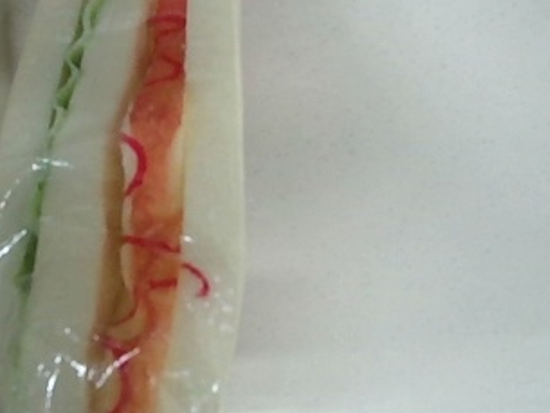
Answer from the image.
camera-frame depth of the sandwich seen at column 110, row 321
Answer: 11.0 centimetres
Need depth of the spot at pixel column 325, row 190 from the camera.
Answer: 22.1 centimetres
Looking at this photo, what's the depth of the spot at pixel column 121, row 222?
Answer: 11.6 centimetres
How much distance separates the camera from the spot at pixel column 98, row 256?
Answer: 11.3 centimetres
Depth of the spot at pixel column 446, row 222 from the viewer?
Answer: 23.1 centimetres
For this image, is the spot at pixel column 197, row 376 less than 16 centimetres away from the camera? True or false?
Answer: true
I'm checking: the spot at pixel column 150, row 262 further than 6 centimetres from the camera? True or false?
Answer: true
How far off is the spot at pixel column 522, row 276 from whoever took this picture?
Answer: 24.2 centimetres
